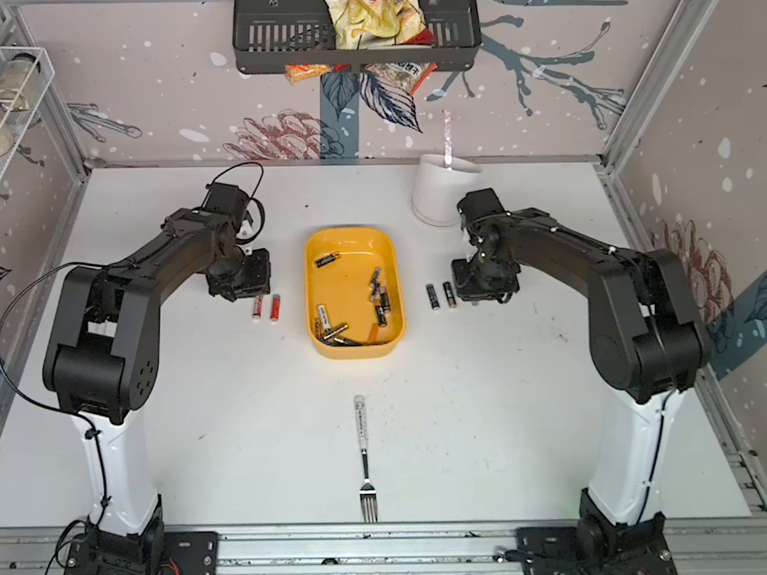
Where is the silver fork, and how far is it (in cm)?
(368, 497), 80.2 cm
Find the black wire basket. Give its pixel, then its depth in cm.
(271, 34), 96.0 cm
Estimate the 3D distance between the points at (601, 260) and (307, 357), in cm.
51.2
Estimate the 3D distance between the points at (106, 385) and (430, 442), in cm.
53.5
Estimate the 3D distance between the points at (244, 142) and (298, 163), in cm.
13.2
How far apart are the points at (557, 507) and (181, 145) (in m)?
0.97
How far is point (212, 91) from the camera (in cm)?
114.6
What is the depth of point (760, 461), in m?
0.88
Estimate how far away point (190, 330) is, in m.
0.97
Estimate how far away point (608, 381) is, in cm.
57.2
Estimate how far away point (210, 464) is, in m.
0.84
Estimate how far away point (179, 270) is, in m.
0.64
